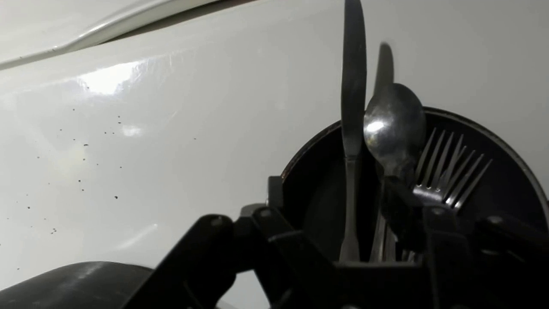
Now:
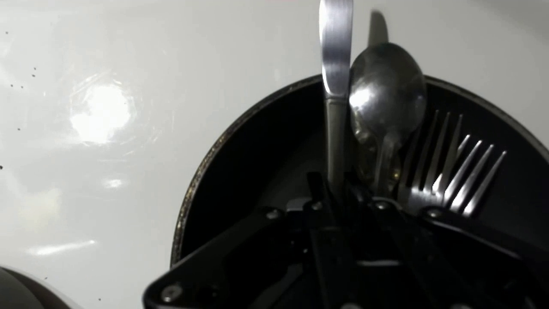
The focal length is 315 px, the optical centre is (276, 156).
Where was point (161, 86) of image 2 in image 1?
[220, 120]
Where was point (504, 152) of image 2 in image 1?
[491, 159]
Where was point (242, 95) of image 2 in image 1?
[285, 122]
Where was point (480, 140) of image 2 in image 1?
[474, 150]
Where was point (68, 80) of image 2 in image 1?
[146, 122]
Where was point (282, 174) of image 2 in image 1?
[323, 184]
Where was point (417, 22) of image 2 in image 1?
[426, 39]
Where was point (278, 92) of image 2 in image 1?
[319, 134]
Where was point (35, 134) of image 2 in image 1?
[133, 169]
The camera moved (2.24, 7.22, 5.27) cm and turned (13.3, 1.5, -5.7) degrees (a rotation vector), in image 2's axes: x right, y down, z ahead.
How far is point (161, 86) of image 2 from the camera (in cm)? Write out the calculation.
In image 1: (220, 120)
Lens distortion: small
Corrected for the turn = (220, 120) rotated by (-13.3, -1.5, 5.7) degrees = (212, 187)
Parallax in y = 187 − 86 = 101 px
Pixels from centre = 187 − 156 = 31 px
Depth = (focal length × move down − pixels from centre × move ahead) ÷ parallax = (315 × 7.22 − 31 × 5.27) ÷ 101 = (2274.3 − 163.37) ÷ 101 = 2110.93 ÷ 101 = 20.9 cm
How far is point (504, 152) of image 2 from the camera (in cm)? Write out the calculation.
In image 1: (491, 159)
Lens distortion: small
Corrected for the turn = (491, 159) rotated by (-13.3, -1.5, 5.7) degrees = (482, 255)
Parallax in y = 255 − 152 = 103 px
Pixels from centre = 255 − 156 = 99 px
Depth = (focal length × move down − pixels from centre × move ahead) ÷ parallax = (315 × 7.22 − 99 × 5.27) ÷ 103 = (2274.3 − 521.73) ÷ 103 = 1752.57 ÷ 103 = 17.0 cm
